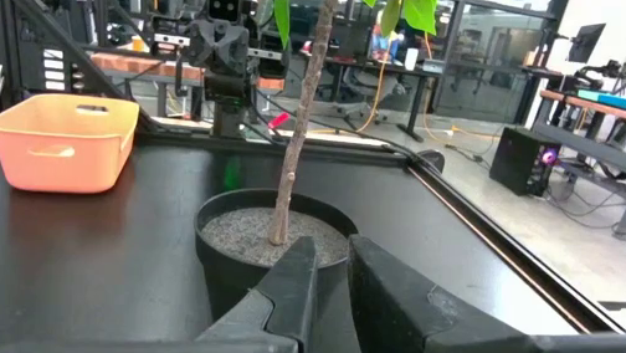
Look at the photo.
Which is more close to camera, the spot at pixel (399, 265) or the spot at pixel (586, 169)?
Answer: The spot at pixel (399, 265).
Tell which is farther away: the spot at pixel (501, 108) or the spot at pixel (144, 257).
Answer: The spot at pixel (501, 108).
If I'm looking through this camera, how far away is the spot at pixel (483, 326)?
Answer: 2.4 inches.
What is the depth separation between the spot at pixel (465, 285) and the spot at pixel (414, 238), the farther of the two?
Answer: 3.1 inches.
